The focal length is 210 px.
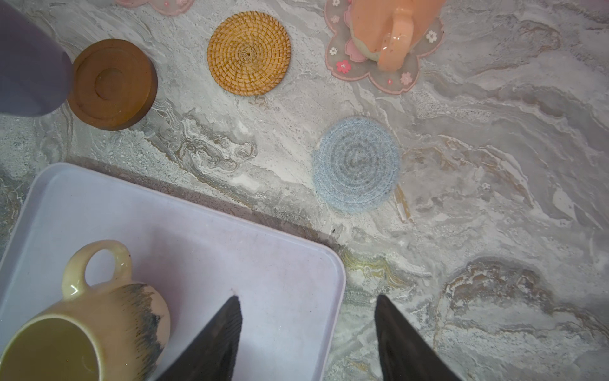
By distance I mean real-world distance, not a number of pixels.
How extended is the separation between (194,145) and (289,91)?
135 mm

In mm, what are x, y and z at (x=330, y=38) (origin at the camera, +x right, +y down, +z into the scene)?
(33, -180, 279)

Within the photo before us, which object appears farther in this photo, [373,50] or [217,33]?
[217,33]

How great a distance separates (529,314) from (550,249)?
0.073 meters

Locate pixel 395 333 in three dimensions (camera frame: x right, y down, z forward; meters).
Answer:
(0.034, 0.051, 0.079)

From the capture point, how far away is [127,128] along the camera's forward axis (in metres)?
0.272

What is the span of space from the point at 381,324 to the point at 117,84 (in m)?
0.370

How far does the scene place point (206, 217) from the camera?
0.255m

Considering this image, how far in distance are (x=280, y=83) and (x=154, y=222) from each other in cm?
22.1

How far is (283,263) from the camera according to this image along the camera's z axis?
0.247 meters

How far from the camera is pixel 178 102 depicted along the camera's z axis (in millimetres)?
274

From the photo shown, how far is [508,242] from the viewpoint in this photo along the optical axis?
24.7 centimetres

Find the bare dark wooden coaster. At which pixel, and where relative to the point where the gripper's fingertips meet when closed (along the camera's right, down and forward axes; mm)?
[112, 84], offset (-246, -172, 177)

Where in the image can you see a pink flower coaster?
[395,79]

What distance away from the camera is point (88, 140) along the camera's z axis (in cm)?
27.2

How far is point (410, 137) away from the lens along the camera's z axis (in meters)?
0.263

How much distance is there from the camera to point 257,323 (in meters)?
0.241

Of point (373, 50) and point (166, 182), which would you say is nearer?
point (373, 50)

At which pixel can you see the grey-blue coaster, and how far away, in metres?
(356, 165), 0.256 metres
